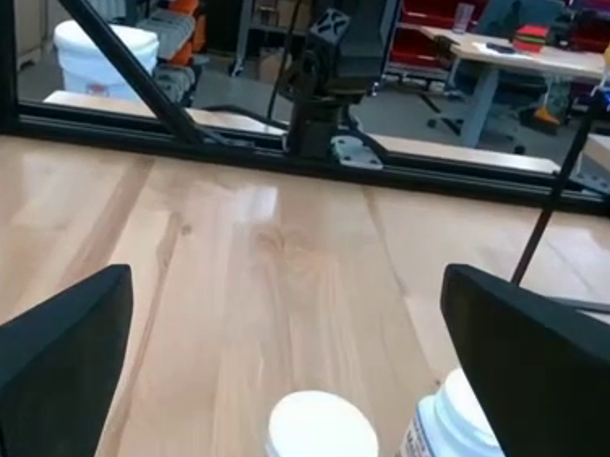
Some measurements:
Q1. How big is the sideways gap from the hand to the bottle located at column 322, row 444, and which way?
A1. Right by 0.023 meters.

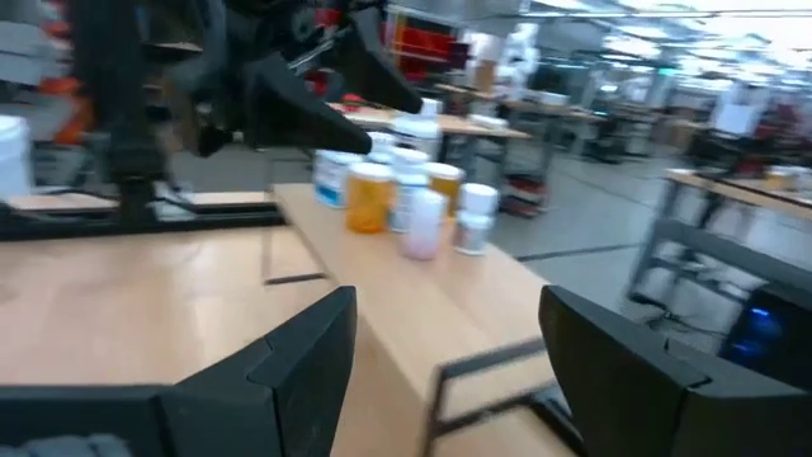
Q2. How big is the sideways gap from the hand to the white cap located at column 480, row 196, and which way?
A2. Right by 0.060 meters.

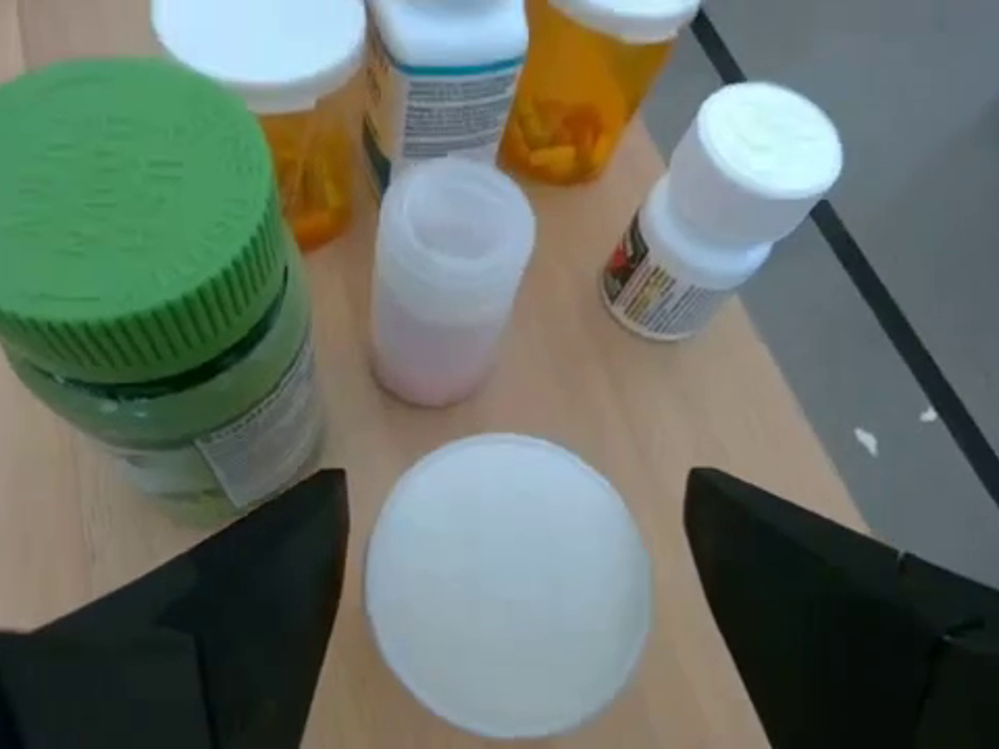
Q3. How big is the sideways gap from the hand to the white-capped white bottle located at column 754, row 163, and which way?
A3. Right by 0.061 meters.

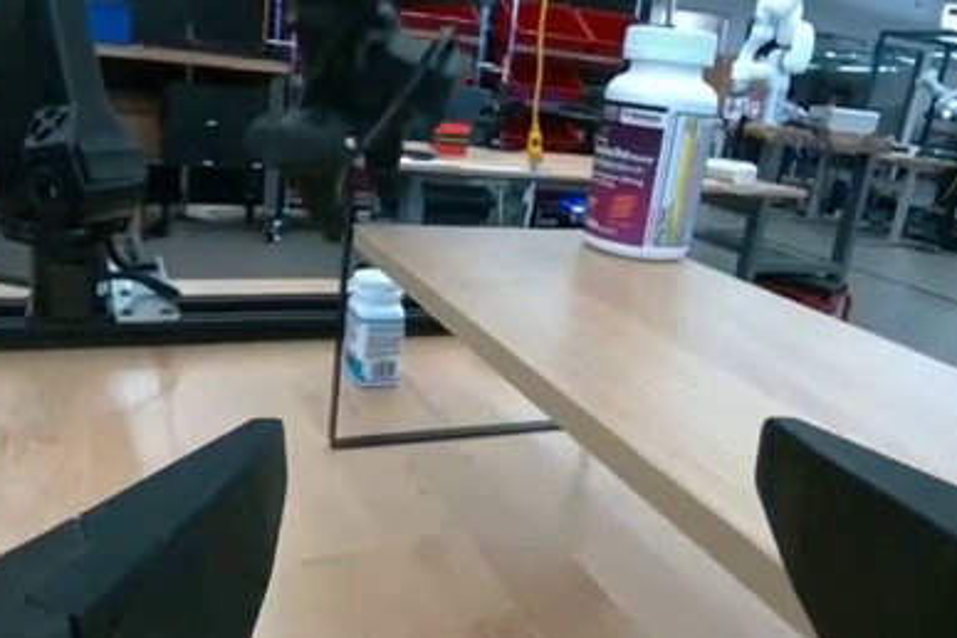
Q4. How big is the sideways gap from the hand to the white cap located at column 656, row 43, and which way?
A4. Right by 0.109 meters.

